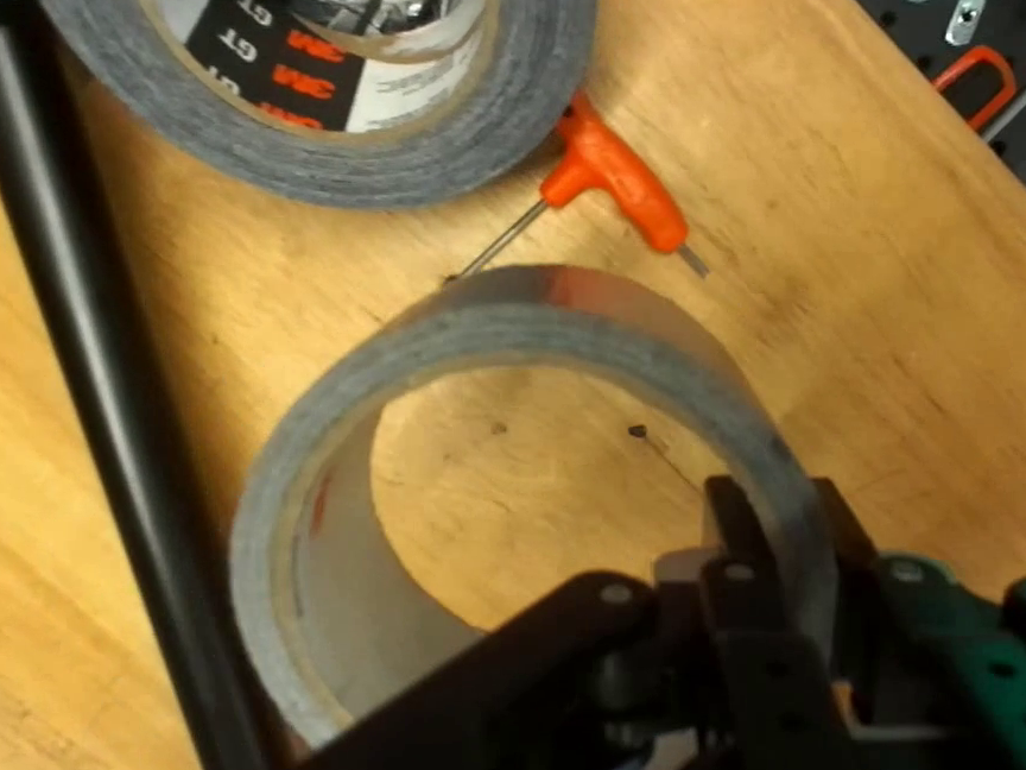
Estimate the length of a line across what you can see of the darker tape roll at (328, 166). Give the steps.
Physical size ≈ 11.5 cm
Edges: (119, 99), (570, 99)
Apparent size = 570 − 119 = 451 px
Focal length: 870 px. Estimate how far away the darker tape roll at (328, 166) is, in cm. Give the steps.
Distance = focal length × physical size / apparent size = 870 × 11.5 / 451 = 22.2 cm
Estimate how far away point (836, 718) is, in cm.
9.0
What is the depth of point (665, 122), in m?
0.275
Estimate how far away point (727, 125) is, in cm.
27.4
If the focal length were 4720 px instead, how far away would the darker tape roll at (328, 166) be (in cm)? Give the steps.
Distance = focal length × physical size / apparent size = 4720 × 11.5 / 451 = 120.4 cm
